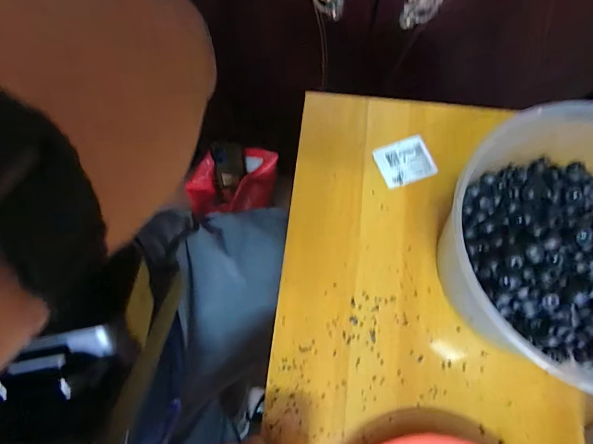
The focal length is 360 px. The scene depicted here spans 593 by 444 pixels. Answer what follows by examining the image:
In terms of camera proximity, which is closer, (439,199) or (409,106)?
(439,199)

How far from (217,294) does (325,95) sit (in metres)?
0.277

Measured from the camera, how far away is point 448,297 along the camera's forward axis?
14.00 inches

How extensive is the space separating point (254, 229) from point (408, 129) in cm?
22.1

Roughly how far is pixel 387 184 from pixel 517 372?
22.1cm

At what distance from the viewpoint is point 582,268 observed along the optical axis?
30.5 centimetres

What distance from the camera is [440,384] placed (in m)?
0.329

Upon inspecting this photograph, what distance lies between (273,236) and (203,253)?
93 millimetres

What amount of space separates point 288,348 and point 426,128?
11.28 inches

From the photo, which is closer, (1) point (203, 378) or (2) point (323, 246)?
(2) point (323, 246)

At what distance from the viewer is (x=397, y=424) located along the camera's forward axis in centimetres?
31.9

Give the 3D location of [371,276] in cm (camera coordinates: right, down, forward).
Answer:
(7.6, 5.7, 36.7)

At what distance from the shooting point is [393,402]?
12.75 inches

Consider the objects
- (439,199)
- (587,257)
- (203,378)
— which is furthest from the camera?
(203,378)

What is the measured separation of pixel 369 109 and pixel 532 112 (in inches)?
6.51

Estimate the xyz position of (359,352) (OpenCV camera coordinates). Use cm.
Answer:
(6.0, 12.6, 33.9)

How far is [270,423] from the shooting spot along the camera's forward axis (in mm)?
316

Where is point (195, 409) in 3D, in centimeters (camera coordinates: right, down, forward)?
(-12.3, 22.9, 41.3)

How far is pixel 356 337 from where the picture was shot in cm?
34.4

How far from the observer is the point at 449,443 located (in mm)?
290

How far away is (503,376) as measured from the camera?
33.1 centimetres

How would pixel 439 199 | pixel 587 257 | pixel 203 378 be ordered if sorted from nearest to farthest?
pixel 587 257 → pixel 439 199 → pixel 203 378

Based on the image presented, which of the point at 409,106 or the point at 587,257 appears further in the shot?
the point at 409,106
